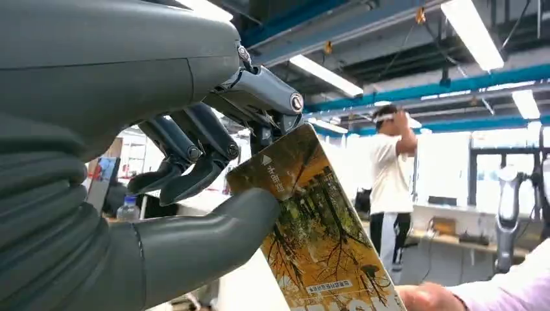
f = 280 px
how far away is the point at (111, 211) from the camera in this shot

1031 millimetres.

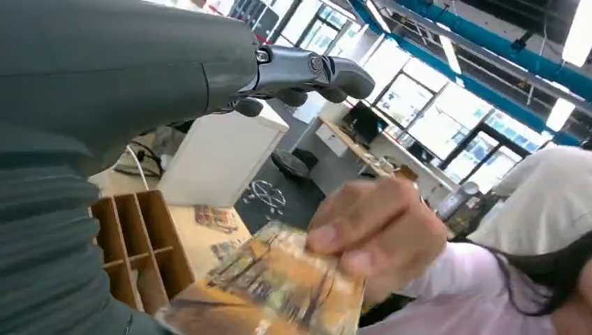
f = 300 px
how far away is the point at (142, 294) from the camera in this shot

324 millimetres.

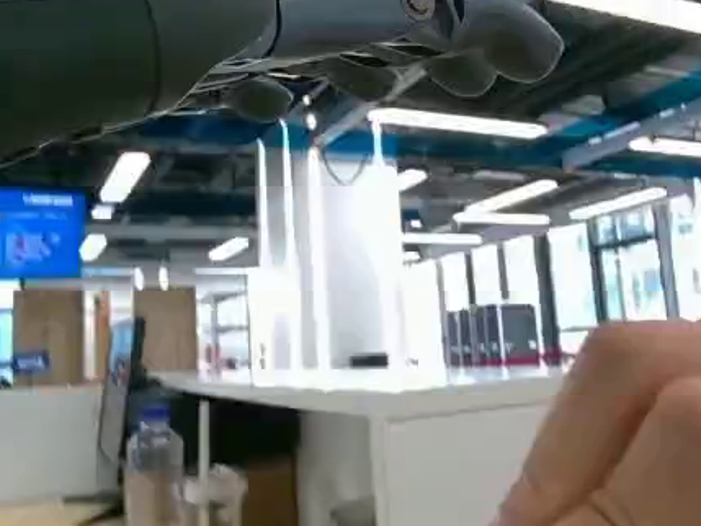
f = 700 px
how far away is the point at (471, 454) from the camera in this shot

405 millimetres.

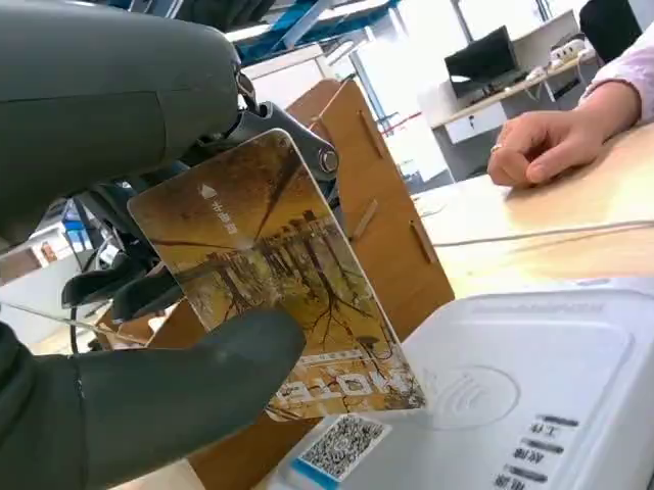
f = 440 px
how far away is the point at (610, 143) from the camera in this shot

415 millimetres.

